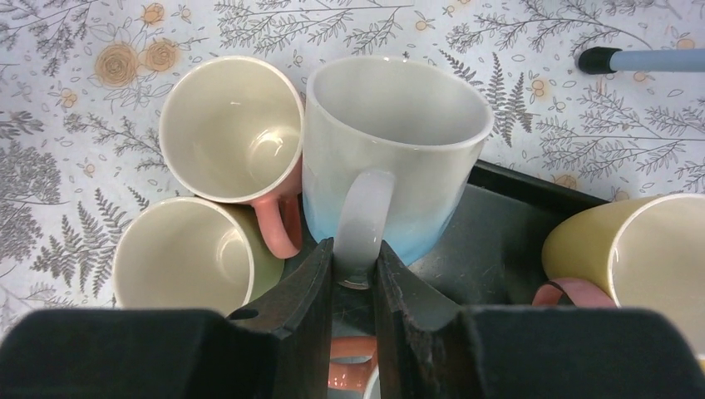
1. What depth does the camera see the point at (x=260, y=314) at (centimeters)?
7.4 cm
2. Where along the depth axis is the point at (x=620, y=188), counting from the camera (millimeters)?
278 mm
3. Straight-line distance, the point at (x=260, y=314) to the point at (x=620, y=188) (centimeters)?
30.7 cm
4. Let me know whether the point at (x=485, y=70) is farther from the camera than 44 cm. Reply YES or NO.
NO
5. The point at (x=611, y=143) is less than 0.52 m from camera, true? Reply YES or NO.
YES
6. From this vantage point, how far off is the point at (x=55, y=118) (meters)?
0.314 m
